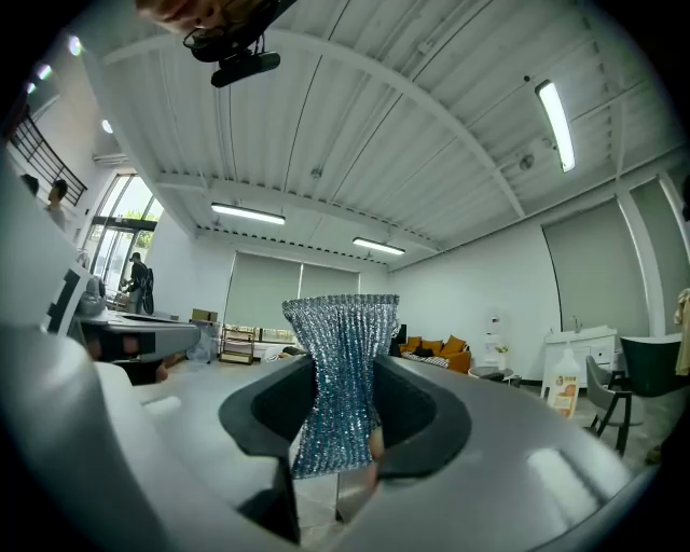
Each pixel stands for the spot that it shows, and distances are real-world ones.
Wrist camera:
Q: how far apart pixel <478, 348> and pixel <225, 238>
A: 5.61 metres
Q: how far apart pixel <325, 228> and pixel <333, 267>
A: 1.54 metres
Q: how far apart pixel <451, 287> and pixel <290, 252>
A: 3.74 metres
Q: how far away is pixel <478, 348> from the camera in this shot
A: 2.31 metres
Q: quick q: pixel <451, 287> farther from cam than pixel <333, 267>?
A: Nope
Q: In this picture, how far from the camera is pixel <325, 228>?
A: 3.03 metres
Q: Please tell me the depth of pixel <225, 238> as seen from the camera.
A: 3.16 metres
